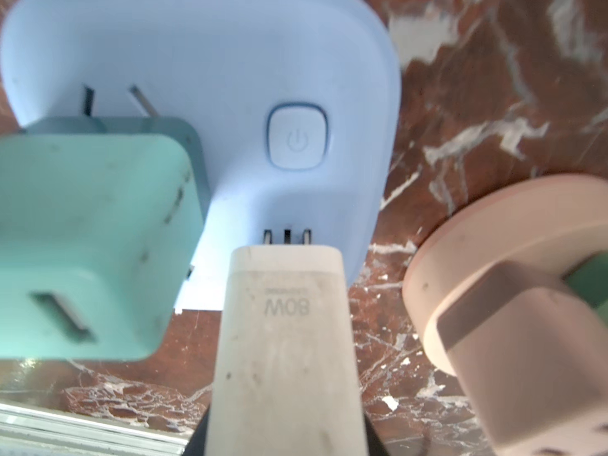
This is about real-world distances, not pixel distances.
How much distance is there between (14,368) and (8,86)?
0.717ft

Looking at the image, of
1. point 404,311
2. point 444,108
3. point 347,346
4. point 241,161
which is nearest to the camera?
point 347,346

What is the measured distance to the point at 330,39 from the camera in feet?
0.23

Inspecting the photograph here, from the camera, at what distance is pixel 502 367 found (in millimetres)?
93

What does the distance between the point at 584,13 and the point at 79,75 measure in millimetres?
142

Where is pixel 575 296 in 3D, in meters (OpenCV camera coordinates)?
(0.087, 0.021, 0.098)

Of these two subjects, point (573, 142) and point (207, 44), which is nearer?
point (207, 44)

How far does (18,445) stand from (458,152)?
0.44m

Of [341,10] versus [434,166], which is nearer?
[341,10]

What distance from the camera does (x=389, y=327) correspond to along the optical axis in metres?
0.18

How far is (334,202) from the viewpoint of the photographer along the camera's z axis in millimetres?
92

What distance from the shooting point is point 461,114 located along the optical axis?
105 mm

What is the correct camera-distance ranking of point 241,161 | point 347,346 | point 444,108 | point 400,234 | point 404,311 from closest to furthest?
point 347,346, point 241,161, point 444,108, point 400,234, point 404,311

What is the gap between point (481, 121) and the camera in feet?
0.35

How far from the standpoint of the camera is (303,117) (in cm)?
7.8

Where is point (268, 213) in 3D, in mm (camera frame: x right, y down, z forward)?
(-12, -4, 91)

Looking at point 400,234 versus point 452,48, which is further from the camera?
point 400,234

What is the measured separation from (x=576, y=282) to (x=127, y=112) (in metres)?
0.15

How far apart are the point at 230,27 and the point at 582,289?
136 millimetres

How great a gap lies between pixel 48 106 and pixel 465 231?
14.5 centimetres

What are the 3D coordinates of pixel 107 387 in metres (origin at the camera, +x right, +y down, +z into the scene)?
(-0.153, 0.116, 0.205)

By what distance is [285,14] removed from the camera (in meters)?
0.07

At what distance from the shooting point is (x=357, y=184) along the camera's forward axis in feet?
0.29
